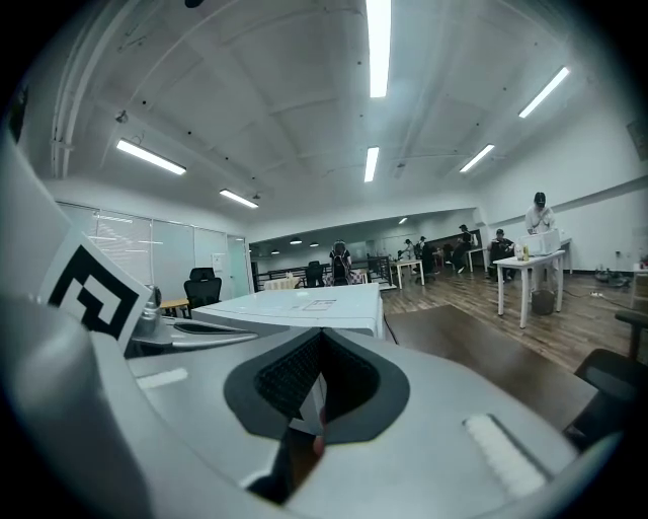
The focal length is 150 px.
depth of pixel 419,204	4256 mm
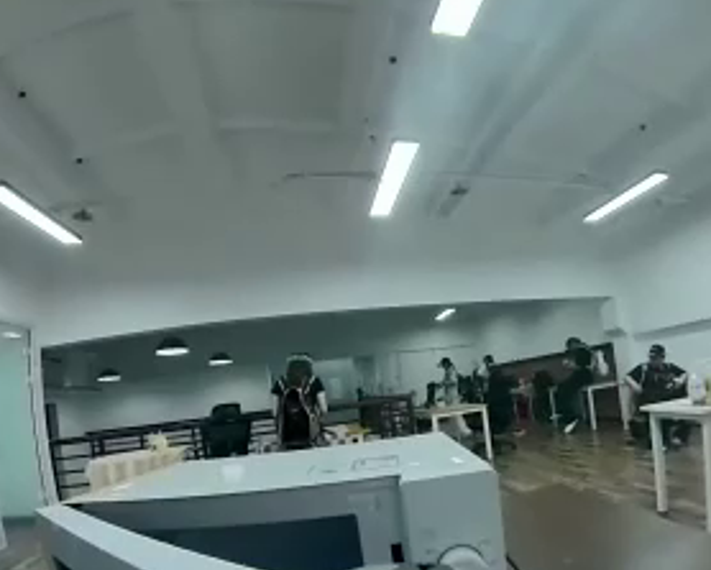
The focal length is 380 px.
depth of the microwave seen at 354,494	308 mm
